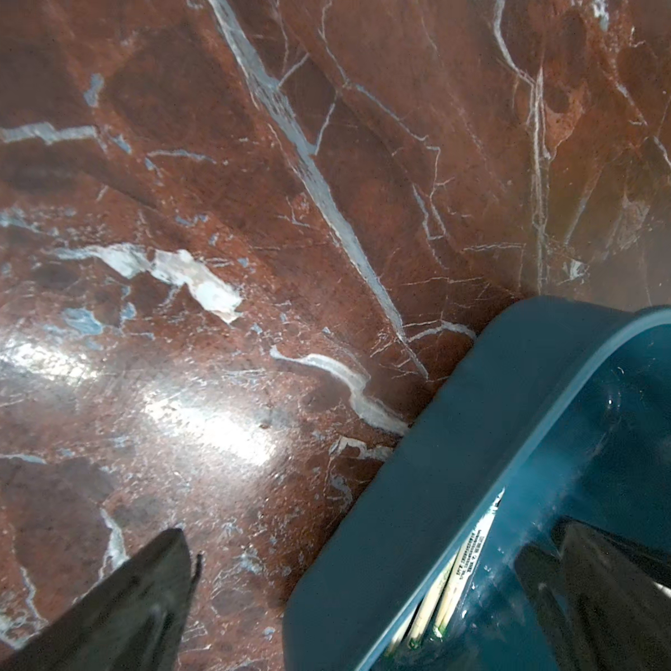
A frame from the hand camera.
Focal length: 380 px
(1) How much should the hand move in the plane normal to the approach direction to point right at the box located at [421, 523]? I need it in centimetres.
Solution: right 1.7; down 3.3
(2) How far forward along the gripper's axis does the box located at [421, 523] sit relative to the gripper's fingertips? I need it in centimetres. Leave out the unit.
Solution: 3.3
